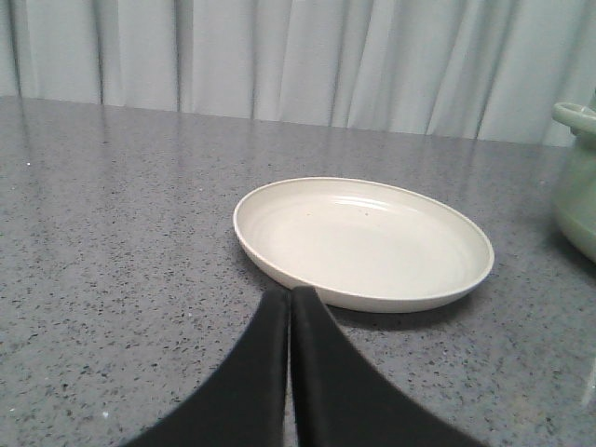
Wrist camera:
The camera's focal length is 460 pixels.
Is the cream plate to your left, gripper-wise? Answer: No
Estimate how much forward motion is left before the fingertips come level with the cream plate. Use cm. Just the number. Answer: 23.4
